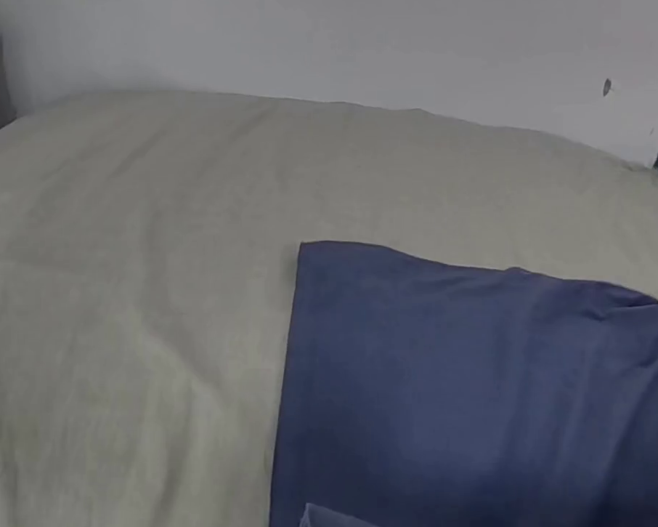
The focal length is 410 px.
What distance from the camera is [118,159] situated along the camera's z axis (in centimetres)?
56.4

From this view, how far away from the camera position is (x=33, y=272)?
351 millimetres

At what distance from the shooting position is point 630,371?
285mm

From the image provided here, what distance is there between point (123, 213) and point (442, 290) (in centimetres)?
35.0

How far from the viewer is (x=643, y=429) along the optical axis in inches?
9.60

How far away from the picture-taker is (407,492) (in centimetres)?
21.0

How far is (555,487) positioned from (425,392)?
113 millimetres

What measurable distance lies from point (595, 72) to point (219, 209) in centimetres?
92.3

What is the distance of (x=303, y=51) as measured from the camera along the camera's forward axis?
90.0 cm

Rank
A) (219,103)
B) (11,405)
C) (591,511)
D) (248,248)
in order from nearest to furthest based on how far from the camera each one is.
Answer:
1. (591,511)
2. (11,405)
3. (248,248)
4. (219,103)

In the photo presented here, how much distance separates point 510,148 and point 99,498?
2.632 ft

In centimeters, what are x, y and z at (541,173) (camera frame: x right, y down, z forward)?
(35.5, -17.2, 64.6)

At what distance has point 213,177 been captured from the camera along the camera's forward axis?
51.1 cm

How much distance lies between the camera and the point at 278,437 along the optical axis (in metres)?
0.237

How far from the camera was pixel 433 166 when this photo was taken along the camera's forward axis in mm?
596

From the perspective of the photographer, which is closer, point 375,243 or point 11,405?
point 11,405

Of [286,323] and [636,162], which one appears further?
[636,162]

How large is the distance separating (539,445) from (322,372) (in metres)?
0.162

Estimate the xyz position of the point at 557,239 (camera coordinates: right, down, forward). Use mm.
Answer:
(280, -42, 464)

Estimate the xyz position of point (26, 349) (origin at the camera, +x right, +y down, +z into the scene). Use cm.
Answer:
(-25.0, 5.3, 27.8)

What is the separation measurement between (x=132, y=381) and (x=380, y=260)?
0.759 ft

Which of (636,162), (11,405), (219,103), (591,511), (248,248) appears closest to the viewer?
(591,511)

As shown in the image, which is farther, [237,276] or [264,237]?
[264,237]
